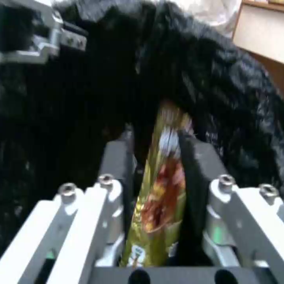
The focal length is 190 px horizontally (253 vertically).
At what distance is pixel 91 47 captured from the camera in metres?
0.208

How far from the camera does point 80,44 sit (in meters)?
0.190

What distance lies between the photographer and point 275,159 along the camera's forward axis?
0.162 meters

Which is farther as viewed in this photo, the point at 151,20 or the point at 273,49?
the point at 273,49

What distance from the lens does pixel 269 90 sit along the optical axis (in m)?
0.169

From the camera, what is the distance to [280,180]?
155 mm

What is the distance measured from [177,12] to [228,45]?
0.059 m

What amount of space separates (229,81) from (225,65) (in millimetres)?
13

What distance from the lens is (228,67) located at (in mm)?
185

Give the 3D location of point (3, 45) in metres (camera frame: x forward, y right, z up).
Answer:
(0.141, -0.103, 0.054)

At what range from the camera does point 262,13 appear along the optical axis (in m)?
0.901

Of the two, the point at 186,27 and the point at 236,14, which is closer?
the point at 186,27

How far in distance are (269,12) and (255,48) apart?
0.126 m

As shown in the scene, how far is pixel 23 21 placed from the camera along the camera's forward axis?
14.8 centimetres

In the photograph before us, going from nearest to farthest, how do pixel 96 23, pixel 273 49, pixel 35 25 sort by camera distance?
pixel 35 25 < pixel 96 23 < pixel 273 49

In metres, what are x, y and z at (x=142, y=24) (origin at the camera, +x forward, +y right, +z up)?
(0.208, 0.000, 0.096)

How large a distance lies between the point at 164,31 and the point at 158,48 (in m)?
0.015

